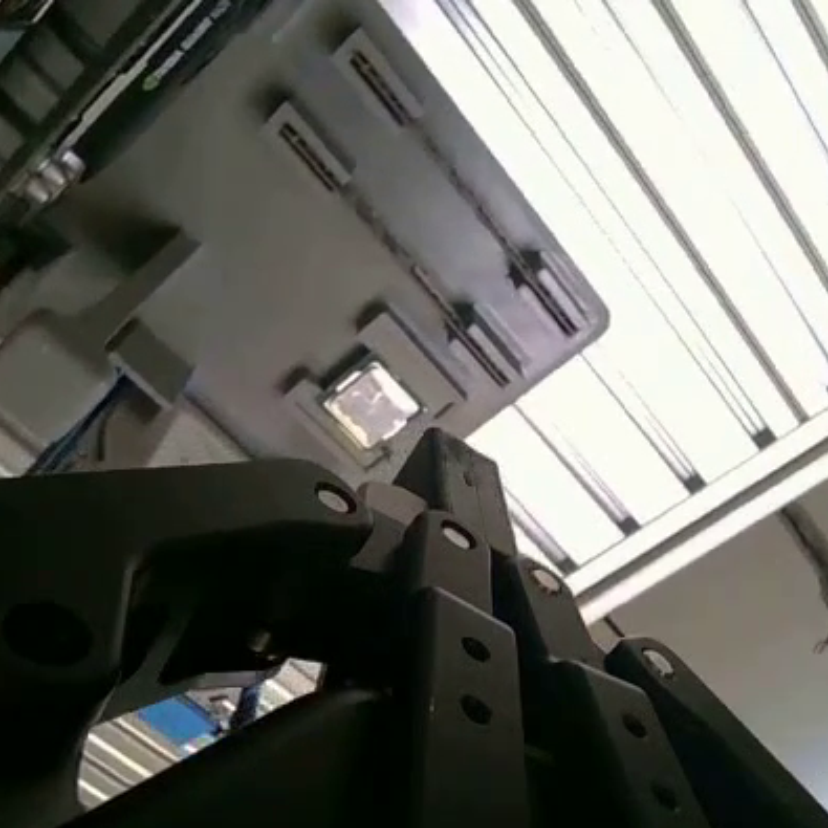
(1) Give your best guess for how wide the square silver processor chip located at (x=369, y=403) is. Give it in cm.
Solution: That'd be about 3.4 cm.
